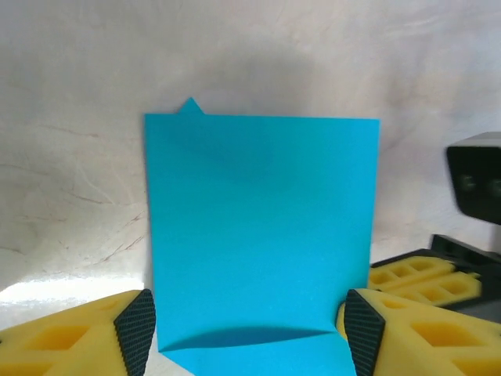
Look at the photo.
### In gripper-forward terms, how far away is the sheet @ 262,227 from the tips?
4.5 centimeters.

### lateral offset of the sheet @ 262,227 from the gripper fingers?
Right 0.6 centimeters.

